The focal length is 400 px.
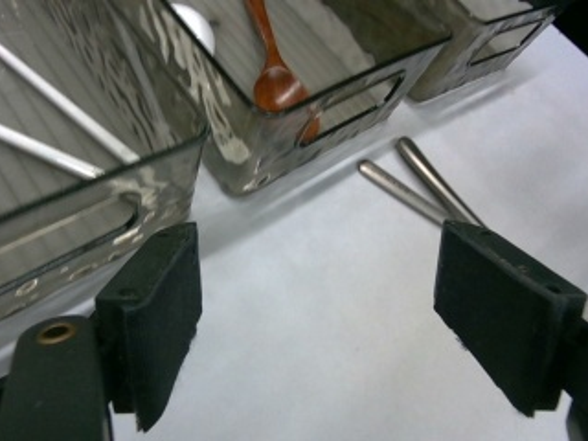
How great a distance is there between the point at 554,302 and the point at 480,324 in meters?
0.021

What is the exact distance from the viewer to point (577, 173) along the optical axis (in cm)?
34.7

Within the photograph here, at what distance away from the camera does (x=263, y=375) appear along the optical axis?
195 mm

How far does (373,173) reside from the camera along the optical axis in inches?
10.69

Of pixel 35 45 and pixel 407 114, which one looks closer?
pixel 35 45

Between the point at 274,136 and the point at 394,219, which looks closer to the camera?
the point at 274,136

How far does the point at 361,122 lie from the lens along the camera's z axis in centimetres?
26.1

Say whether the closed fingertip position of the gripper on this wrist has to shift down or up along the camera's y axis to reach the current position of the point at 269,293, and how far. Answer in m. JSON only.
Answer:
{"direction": "down", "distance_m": 0.032}

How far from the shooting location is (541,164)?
33.6 cm

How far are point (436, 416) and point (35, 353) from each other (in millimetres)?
208

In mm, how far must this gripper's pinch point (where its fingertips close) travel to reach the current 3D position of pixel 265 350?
107

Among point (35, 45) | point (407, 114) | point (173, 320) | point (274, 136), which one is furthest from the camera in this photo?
point (407, 114)

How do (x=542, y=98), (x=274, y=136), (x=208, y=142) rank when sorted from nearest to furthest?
(x=274, y=136) → (x=208, y=142) → (x=542, y=98)

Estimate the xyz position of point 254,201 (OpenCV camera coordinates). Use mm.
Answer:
(-24, -12, 238)

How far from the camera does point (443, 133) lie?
1.038 feet

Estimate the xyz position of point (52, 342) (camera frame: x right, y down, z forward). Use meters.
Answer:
(-0.039, 0.020, 0.064)

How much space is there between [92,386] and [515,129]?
380 mm

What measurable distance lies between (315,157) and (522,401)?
0.201 meters

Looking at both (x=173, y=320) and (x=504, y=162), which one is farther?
(x=504, y=162)

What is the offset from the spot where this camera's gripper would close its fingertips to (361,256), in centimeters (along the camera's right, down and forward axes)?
(3.3, 1.4, 12.9)

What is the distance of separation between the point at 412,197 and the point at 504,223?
0.257 feet

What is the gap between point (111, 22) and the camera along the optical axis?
18.8 cm

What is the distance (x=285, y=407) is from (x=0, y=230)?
0.466 feet

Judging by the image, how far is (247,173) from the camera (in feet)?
0.690

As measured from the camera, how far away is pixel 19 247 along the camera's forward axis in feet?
0.611

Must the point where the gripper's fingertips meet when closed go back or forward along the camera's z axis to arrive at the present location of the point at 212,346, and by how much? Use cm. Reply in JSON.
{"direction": "forward", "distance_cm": 8.1}

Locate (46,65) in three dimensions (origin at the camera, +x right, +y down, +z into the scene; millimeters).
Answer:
(-147, -93, 234)
